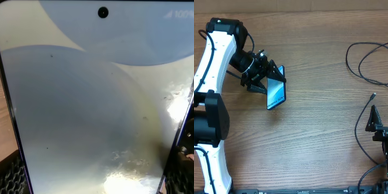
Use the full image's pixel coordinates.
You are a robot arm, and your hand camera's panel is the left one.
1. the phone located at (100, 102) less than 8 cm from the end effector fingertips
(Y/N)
Y
